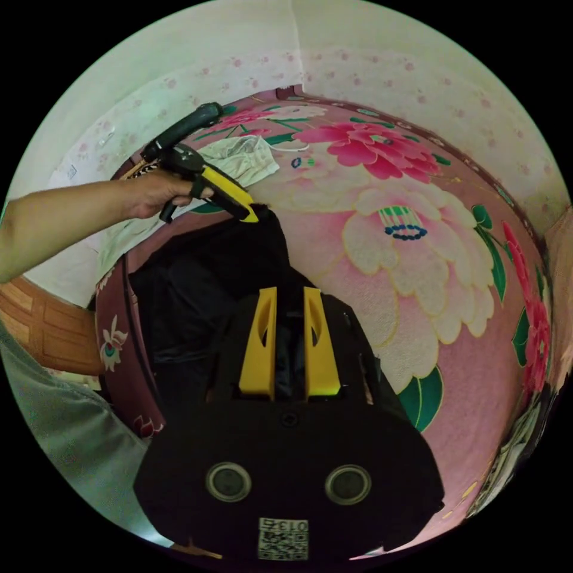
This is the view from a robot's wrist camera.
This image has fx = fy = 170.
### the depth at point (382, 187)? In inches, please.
13.8 in

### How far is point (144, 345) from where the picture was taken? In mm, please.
237 mm

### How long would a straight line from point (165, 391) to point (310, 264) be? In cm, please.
33.4 cm

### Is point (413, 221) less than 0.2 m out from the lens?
nope

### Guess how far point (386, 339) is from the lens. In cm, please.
22.3 cm

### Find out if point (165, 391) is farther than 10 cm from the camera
yep

